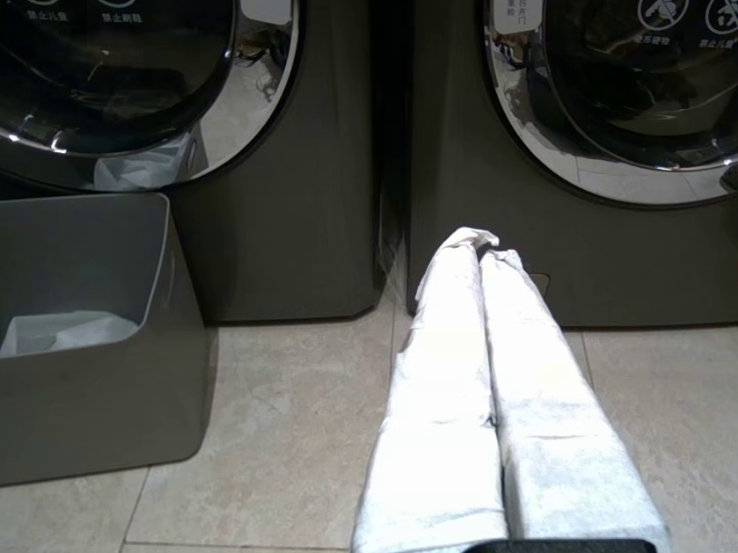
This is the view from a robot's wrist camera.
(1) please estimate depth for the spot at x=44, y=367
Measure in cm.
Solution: 66.1 centimetres.
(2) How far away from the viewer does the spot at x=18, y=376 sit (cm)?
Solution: 66.9 centimetres.
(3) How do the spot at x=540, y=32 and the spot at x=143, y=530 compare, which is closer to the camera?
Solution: The spot at x=540, y=32.
